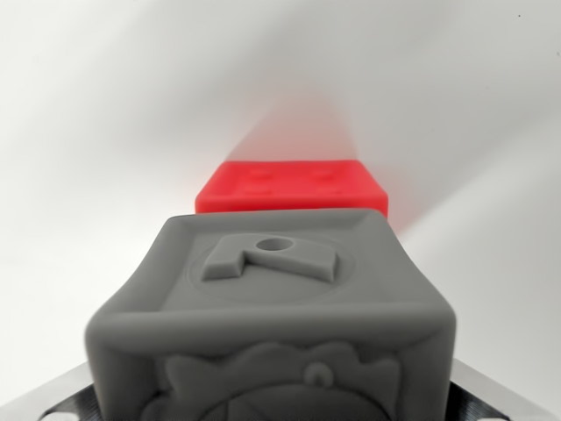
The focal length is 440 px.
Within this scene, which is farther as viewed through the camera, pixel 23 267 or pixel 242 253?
pixel 23 267

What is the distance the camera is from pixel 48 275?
0.618 feet

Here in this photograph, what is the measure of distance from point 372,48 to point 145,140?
9.2cm

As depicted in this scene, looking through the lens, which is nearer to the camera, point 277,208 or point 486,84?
point 277,208

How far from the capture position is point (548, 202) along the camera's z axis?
177mm

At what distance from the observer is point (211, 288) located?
0.08m

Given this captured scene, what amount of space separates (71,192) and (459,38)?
0.518 feet

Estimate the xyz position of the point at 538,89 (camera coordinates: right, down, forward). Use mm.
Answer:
(92, -45, 165)

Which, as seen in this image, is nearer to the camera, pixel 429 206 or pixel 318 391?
pixel 318 391

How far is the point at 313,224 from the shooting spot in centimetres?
11.0

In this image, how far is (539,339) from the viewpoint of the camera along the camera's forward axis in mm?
196

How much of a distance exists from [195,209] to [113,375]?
0.06 meters

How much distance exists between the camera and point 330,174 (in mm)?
155

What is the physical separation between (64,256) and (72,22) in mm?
91

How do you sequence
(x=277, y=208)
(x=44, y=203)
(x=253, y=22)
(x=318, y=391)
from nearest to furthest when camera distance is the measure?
(x=318, y=391) → (x=277, y=208) → (x=253, y=22) → (x=44, y=203)

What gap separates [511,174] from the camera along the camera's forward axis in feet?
0.57

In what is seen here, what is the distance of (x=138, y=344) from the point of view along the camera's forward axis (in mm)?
70

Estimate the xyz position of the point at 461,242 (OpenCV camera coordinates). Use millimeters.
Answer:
(71, 13, 183)

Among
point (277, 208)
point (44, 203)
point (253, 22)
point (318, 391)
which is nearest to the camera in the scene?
point (318, 391)

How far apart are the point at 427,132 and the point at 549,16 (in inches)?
2.22

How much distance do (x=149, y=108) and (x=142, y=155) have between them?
0.02 metres

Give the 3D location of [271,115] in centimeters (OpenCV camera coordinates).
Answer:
(-0.6, -3.7, 16.8)

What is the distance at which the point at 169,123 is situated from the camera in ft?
0.56
